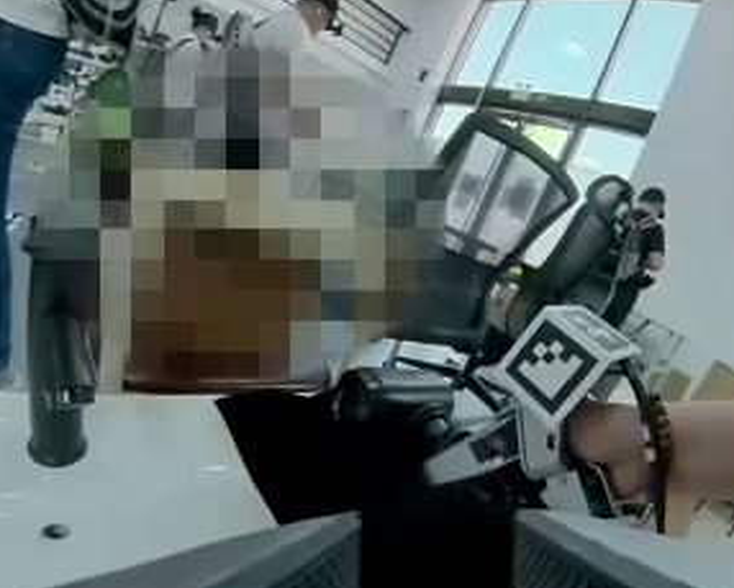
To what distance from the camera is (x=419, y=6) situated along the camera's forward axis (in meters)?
5.815

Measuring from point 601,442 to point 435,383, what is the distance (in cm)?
20.4

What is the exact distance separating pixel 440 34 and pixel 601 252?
18.354ft

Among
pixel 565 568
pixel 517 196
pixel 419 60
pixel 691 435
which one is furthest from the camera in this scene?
pixel 419 60

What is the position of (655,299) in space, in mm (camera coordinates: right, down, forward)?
(2553, 1, 2870)

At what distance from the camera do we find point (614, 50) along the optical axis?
3.611 metres

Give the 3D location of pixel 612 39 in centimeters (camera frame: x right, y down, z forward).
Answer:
(277.8, -315.9, 366.8)

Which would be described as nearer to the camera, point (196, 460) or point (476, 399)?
point (196, 460)

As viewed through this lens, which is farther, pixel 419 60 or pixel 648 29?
pixel 419 60

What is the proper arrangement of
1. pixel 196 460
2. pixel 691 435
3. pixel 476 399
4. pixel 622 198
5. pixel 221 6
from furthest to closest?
pixel 221 6
pixel 476 399
pixel 622 198
pixel 196 460
pixel 691 435

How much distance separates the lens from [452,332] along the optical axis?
110.7 centimetres

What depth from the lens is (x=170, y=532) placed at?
0.823 ft

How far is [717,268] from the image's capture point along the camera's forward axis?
2.491 meters

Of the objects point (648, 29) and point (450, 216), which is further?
point (648, 29)

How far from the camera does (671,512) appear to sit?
0.615 feet

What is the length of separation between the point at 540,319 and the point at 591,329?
0.040 metres

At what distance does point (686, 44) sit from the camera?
9.134 ft

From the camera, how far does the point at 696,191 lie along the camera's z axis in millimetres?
2678

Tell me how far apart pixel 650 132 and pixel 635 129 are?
384 mm

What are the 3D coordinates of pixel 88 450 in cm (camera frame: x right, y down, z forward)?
(-23.0, 12.0, 27.5)

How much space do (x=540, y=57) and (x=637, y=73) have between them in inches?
54.72

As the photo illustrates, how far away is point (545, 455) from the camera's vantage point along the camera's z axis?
237mm

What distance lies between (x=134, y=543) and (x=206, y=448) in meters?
0.108
